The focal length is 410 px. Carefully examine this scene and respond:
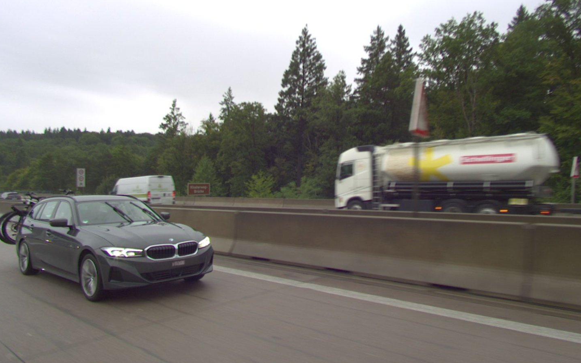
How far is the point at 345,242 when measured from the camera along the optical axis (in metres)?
7.35

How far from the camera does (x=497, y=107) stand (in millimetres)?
51292

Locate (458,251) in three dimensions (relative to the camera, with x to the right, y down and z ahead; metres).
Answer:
(2.50, 1.01, 6.03)

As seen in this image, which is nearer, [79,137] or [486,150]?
[486,150]

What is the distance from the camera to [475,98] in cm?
4964

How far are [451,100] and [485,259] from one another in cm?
5629

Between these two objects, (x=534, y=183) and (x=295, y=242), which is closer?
(x=295, y=242)

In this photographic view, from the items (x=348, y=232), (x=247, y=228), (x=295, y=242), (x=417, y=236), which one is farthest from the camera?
(x=247, y=228)

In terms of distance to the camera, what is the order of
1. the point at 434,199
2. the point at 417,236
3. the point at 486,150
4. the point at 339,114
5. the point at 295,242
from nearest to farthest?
the point at 417,236
the point at 295,242
the point at 486,150
the point at 434,199
the point at 339,114

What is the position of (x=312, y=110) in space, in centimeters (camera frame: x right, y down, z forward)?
(380, -1166, 6917)

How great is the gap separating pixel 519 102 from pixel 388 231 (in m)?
57.2

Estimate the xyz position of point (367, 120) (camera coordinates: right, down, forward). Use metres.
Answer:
(12.53, -9.64, 66.13)

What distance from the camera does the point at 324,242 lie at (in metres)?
7.67

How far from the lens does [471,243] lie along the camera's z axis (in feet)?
19.6

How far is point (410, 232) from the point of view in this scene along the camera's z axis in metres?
6.54

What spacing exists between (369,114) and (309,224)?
57635mm

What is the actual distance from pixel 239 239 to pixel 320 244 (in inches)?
91.3

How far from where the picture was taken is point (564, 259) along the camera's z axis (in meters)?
5.13

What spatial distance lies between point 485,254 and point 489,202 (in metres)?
12.4

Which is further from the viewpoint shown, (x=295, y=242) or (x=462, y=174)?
(x=462, y=174)

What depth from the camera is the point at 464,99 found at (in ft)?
175

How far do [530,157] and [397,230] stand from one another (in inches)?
442

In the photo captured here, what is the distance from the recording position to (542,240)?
5.34 metres
